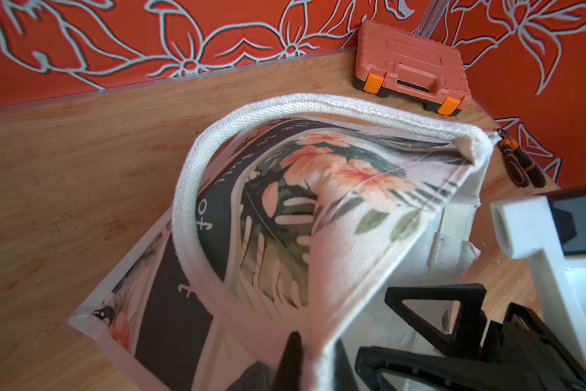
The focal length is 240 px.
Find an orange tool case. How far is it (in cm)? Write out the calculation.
Location: (407, 64)
Edges: (356, 52), (468, 88)
Size in the image = sqrt((468 - 356)^2 + (88 - 52)^2) = 118 px
Actual size ≈ 26.6 cm
Distance from the camera = focal length * actual size / size in the image = 240 * 26.6 / 118 = 54.1 cm
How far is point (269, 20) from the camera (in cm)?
49.7
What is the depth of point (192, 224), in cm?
14.9
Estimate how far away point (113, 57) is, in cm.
40.9
